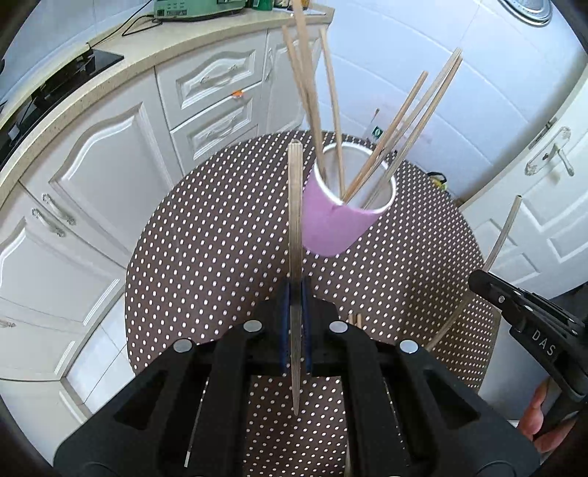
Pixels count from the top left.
Q: At what distance from the camera does the point at (189, 122) appear, in cm? Answer in JSON.
A: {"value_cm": 57}
Q: At what distance from the camera does the point at (334, 69) appear, in cm? Answer in JSON.
A: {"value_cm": 87}
Q: At what distance from the camera does the point at (234, 351) appear, in cm? Answer in JSON.
A: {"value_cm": 6}
Q: At what distance from the camera does the point at (434, 325) appear, in cm? Answer in JSON.
A: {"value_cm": 25}
Q: At what distance from the camera does the point at (341, 199) appear, in cm? Answer in JSON.
A: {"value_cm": 23}
Q: At what distance from the camera does the point at (135, 368) appear, in cm? Answer in JSON.
A: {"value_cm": 17}
Q: please estimate depth for the point at (329, 140)
[cm] Answer in JSON.
A: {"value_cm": 36}
